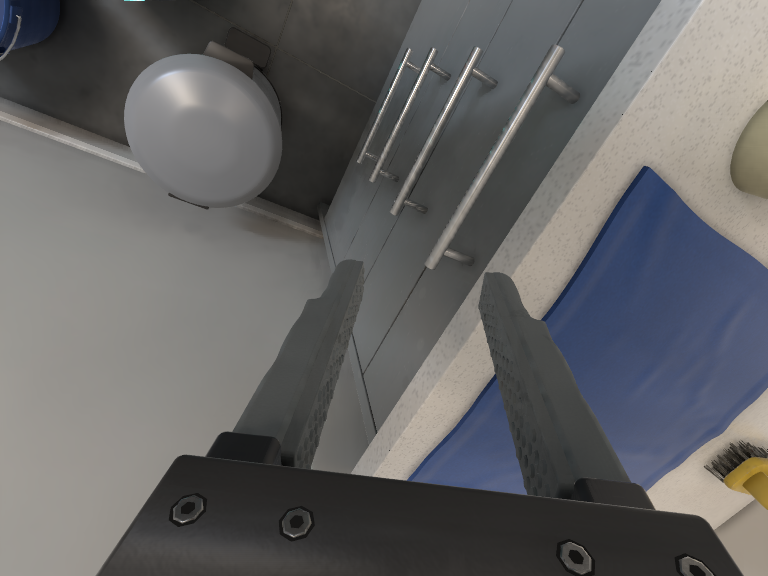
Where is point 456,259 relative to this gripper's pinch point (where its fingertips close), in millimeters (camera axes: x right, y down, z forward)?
(52, -25, 204)

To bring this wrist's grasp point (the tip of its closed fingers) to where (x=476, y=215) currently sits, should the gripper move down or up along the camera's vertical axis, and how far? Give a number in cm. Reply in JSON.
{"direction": "up", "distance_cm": 7.2}

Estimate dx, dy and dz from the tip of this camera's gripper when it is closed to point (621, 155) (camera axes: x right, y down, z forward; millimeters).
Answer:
(128, -79, 70)

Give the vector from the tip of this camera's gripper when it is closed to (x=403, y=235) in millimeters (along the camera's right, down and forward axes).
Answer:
(11, -71, 375)

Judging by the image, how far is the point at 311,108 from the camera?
39.77 inches

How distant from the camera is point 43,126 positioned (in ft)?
2.758

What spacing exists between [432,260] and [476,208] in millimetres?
83

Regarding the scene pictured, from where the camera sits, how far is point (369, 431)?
0.461 m

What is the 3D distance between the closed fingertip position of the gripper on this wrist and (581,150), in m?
0.156

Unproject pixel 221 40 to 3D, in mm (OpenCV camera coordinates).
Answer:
(-372, -567, 899)

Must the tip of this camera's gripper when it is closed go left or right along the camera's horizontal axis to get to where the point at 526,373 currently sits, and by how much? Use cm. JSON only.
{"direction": "right", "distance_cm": 2.1}

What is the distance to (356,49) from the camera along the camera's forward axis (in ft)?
3.167

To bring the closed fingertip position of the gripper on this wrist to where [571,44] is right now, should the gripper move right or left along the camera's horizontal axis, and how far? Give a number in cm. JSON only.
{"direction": "right", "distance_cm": 14.9}

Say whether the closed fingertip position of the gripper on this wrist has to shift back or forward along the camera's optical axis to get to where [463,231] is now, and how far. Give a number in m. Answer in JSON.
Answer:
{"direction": "forward", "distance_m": 0.243}

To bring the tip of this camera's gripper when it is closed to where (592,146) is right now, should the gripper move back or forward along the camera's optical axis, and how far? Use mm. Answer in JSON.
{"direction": "forward", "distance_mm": 70}

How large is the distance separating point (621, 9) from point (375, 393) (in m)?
0.432

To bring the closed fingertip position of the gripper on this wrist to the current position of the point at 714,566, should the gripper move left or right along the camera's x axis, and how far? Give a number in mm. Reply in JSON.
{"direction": "right", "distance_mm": 27}

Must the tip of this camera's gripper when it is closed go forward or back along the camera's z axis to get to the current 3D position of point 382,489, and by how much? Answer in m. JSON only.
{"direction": "back", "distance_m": 0.109}

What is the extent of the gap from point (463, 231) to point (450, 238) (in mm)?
61

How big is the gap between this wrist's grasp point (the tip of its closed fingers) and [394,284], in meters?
0.353
